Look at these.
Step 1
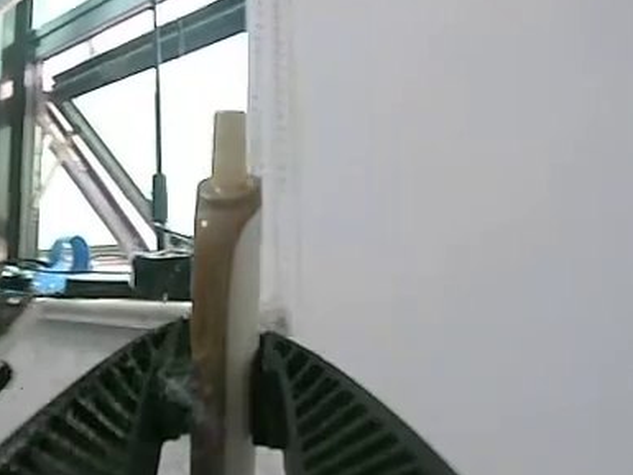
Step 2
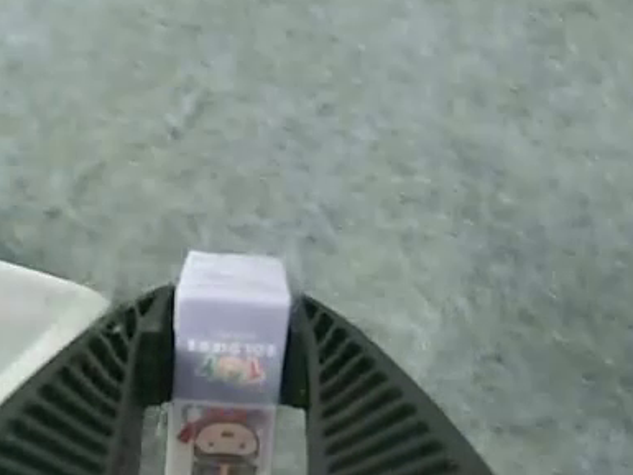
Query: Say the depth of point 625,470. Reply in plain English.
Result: Approximately 10.5in.
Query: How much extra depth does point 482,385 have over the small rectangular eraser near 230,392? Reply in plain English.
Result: Close to 6.4in.
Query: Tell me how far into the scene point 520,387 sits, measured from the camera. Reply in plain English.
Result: Approximately 11.2in.
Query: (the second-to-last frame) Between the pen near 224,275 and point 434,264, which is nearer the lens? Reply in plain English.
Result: The pen near 224,275 is nearer the lens.
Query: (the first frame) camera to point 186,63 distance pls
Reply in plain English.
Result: 45.4in.
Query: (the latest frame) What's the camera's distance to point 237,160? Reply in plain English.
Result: I'd estimate 13.8in.
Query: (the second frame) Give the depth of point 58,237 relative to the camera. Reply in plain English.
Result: Roughly 13.6in from the viewpoint.
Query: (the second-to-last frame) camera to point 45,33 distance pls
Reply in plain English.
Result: That's 58.0in.
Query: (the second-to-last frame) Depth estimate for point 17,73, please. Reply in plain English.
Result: Looks like 60.9in.
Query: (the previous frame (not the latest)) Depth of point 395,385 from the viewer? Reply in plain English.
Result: Its depth is about 24.6in.
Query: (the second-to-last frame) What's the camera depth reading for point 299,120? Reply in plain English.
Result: 28.6in.
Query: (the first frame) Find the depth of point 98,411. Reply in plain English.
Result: It's 3.9in away.
